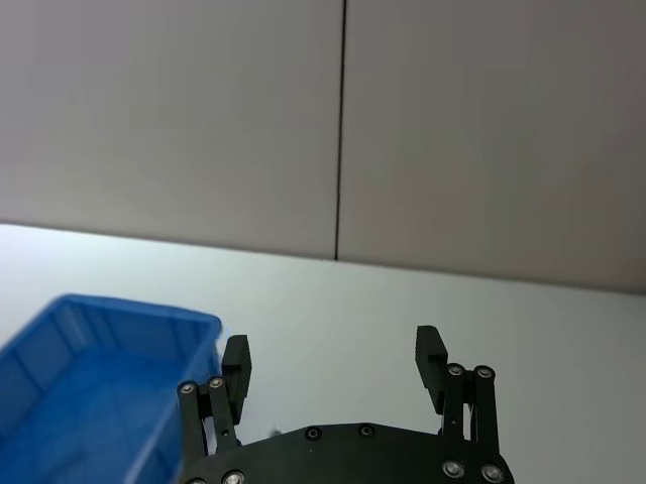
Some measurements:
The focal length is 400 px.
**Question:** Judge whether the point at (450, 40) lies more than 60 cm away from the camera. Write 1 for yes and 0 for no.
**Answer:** 0

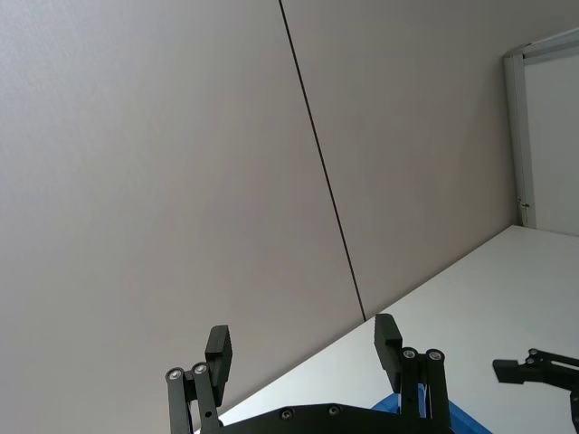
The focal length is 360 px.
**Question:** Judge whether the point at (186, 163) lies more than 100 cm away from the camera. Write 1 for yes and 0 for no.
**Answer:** 0

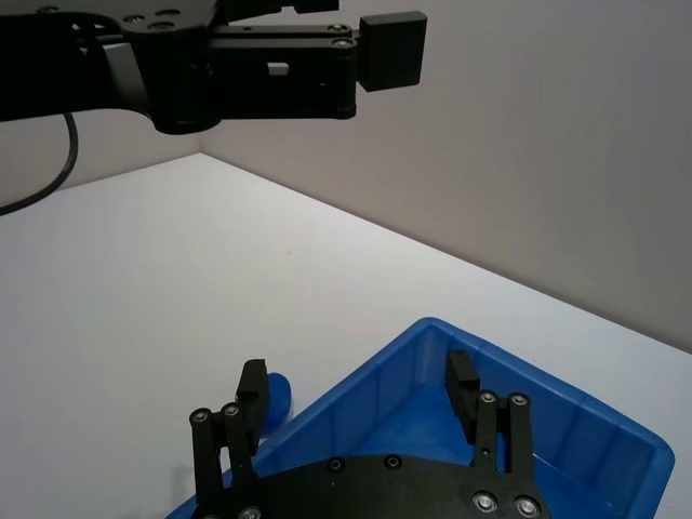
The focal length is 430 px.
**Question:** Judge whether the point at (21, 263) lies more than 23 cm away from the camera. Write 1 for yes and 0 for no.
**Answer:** 1

